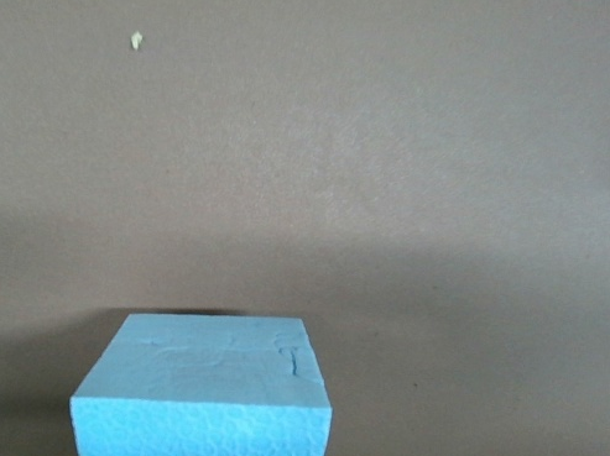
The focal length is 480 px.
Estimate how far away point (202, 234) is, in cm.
18.7
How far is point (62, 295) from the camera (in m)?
0.176
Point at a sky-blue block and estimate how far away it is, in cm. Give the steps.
Pixel: (202, 412)
Edges: (77, 441), (326, 445)
Apparent span = √((326 − 77)² + (445 − 441)²) = 249 px
True span ≈ 5.8 cm
Depth = focal length × true span ÷ apparent span = 480 × 5.8 ÷ 249 = 11.2 cm
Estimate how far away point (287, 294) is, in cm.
20.0
